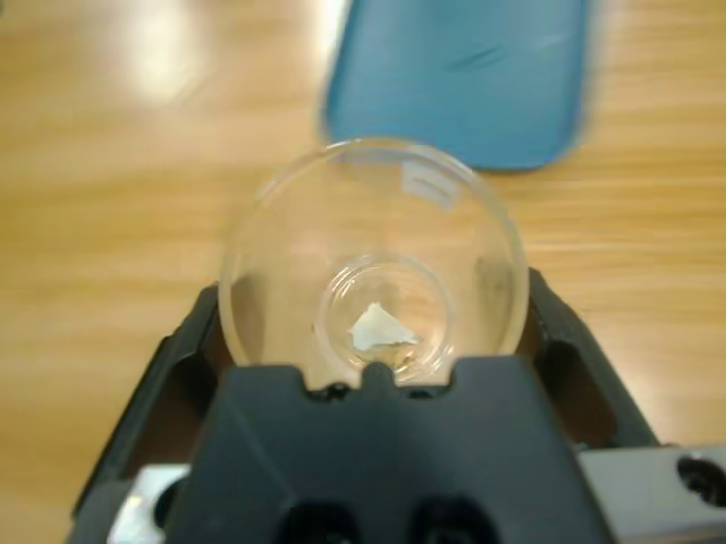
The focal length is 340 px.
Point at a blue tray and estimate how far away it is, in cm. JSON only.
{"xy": [472, 78], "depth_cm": 22.6}
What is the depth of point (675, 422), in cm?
18.3
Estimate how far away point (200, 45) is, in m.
0.266
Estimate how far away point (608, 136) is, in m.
0.209
